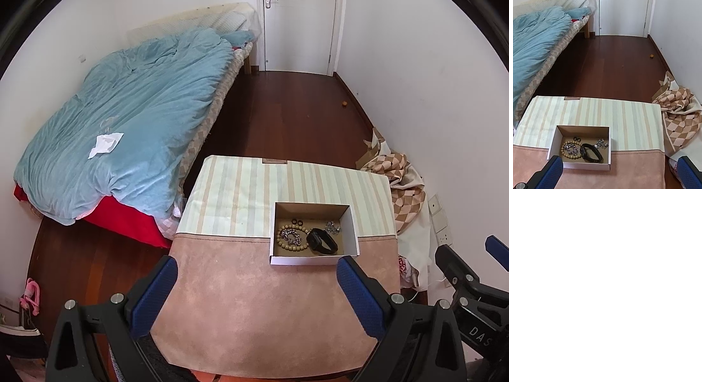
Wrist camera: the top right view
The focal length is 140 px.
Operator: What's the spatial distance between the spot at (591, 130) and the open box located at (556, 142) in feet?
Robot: 0.4 ft
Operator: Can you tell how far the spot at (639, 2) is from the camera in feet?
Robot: 6.2 ft
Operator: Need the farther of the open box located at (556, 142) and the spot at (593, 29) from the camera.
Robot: the spot at (593, 29)
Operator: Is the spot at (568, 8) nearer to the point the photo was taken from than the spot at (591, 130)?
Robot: no
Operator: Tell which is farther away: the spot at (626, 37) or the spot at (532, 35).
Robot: the spot at (626, 37)
